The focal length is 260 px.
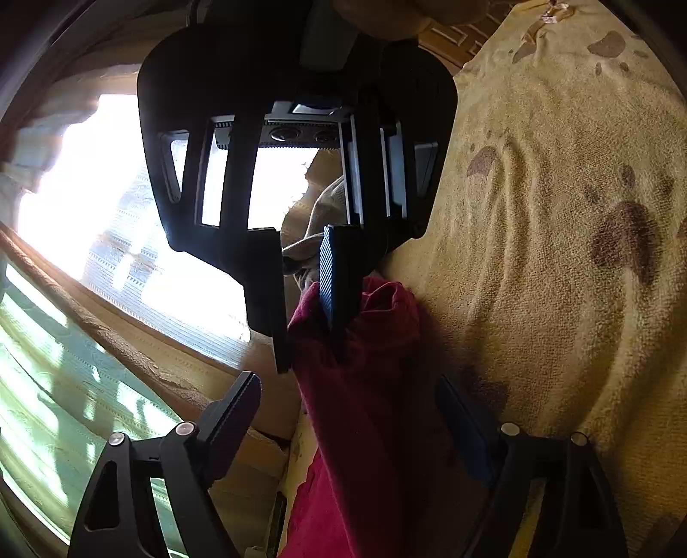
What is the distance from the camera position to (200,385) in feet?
1.38

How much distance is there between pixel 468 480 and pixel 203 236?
16.0 cm

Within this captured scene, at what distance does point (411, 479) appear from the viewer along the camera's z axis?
0.14 meters

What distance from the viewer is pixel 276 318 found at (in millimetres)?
97

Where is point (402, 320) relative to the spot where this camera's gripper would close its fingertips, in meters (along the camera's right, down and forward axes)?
(0.038, -0.022, 0.049)

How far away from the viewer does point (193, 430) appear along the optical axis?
6.8cm

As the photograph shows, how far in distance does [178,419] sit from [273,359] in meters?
0.24

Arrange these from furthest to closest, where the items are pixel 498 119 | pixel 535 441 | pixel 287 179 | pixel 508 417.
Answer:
pixel 287 179
pixel 498 119
pixel 508 417
pixel 535 441

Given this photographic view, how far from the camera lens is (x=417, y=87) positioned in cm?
7.2

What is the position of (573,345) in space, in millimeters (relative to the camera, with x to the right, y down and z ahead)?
(94, 18, 79)

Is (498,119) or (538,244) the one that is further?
(498,119)

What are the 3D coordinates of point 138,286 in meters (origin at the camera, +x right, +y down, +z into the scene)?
(-0.413, -0.032, 0.404)

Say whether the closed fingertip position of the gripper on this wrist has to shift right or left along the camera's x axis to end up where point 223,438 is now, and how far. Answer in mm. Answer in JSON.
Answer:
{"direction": "left", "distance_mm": 42}

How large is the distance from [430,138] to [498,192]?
104 mm

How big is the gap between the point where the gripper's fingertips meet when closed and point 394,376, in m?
0.06

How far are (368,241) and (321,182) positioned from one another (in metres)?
0.57

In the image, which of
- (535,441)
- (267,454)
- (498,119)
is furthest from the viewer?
(267,454)

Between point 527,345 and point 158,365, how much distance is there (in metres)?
0.48

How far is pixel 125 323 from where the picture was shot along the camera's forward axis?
37.8cm

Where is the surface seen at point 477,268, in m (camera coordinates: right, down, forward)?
(0.088, -0.023, 0.162)

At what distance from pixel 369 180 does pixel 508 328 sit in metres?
0.10

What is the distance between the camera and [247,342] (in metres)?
0.48

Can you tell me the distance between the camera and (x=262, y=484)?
0.44 meters

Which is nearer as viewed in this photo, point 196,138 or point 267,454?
point 196,138

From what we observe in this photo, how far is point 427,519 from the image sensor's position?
0.11 meters

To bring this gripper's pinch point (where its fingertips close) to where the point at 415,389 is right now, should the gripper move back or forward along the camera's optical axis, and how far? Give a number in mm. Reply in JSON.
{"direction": "forward", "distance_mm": 51}

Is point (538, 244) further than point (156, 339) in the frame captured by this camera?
No
